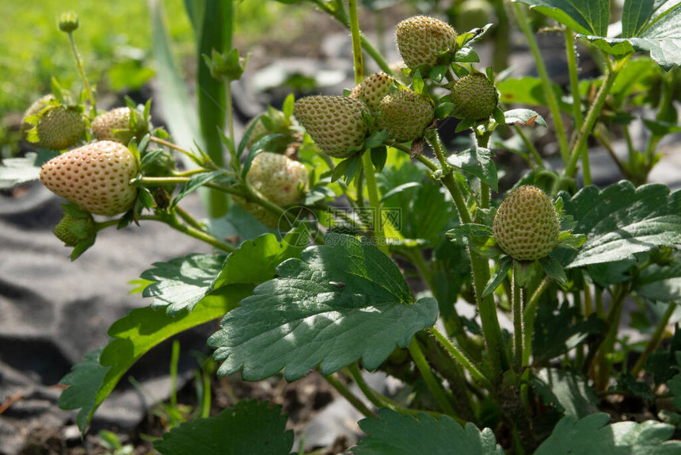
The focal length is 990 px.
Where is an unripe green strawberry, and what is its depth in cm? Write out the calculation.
Location: (94, 177)
Edge pixels: (40, 171), (136, 188)
Size in the image = √((136 − 40)² + (188 − 171)²) = 97 px
Physical size ≈ 3.2 cm
Distance = focal length × physical size ÷ size in the image = 990 × 3.2 ÷ 97 = 32.7 cm
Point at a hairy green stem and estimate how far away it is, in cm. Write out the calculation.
Location: (475, 268)
Edge pixels: (432, 130), (499, 377)
Size in the image = √((499 − 432)² + (377 − 130)²) = 256 px
Physical size ≈ 8.5 cm
Distance = focal length × physical size ÷ size in the image = 990 × 8.5 ÷ 256 = 32.9 cm
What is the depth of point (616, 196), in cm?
33.1
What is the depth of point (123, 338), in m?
0.337
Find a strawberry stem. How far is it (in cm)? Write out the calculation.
Location: (82, 73)
Edge pixels: (69, 32), (96, 116)
Size in the image = √((96 − 69)² + (116 − 32)²) = 88 px
Physical size ≈ 3.2 cm
Distance = focal length × physical size ÷ size in the image = 990 × 3.2 ÷ 88 = 36.0 cm
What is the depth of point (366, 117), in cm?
30.7
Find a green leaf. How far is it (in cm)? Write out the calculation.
Location: (322, 315)
Edge pixels: (211, 346), (433, 299)
Size in the image = √((433 − 211)² + (346 − 299)²) = 227 px
Physical size ≈ 6.9 cm
Distance = focal length × physical size ÷ size in the image = 990 × 6.9 ÷ 227 = 30.1 cm
